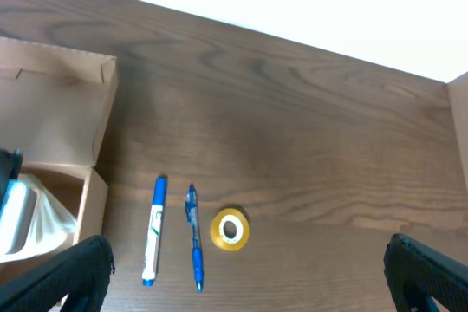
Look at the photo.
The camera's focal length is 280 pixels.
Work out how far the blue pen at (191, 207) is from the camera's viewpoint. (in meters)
0.404m
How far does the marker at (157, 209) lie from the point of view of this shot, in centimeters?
38.1cm
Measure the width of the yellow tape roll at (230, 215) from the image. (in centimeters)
5.4cm
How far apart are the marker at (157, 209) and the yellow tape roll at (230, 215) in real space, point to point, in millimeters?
101mm
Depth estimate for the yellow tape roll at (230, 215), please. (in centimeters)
40.3cm
